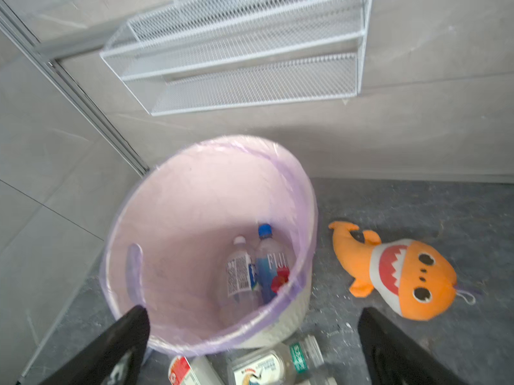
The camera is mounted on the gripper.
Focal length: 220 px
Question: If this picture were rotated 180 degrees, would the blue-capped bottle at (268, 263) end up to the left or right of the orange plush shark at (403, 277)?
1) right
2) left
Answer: 1) right

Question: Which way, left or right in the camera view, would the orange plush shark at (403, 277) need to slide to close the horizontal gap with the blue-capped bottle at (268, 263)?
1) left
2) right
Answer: 1) left

